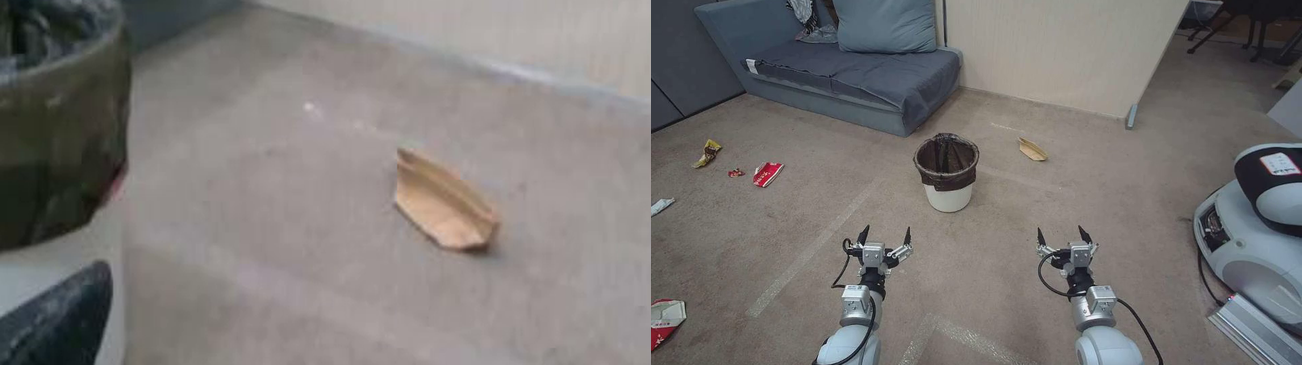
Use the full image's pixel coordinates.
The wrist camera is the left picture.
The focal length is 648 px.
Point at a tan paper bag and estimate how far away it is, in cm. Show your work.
Location: (444, 201)
Edge pixels: (418, 229), (461, 178)
Size in pixels = √((461 - 418)² + (229 - 178)²) = 67 px
True size ≈ 8.6 cm
Distance from the camera = focal length × true size / size in pixels = 648 × 8.6 / 67 = 83.2 cm
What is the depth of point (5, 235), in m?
0.42
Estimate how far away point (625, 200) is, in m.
0.96
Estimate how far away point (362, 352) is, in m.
0.64
